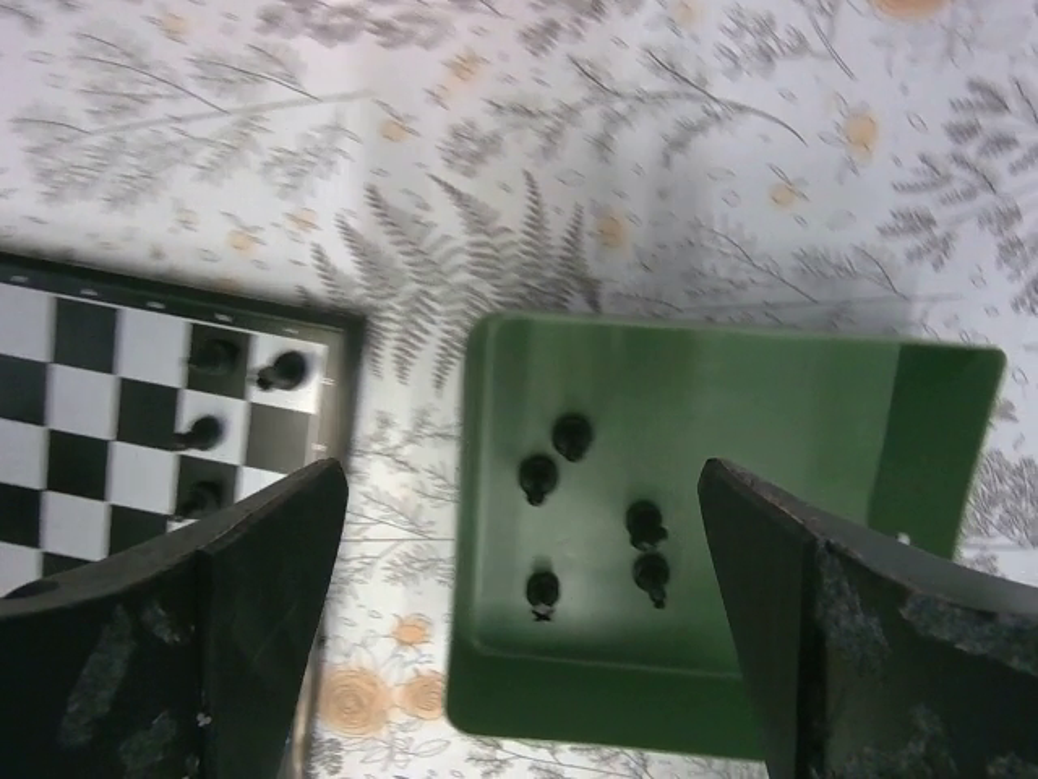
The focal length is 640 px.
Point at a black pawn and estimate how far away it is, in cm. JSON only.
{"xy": [286, 372], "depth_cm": 28.5}
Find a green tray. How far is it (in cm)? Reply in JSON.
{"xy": [866, 426], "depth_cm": 29.8}
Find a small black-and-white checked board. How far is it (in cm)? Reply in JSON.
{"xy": [99, 388], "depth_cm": 29.4}
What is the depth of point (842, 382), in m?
0.295
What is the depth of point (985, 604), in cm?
6.7
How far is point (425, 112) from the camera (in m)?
0.282
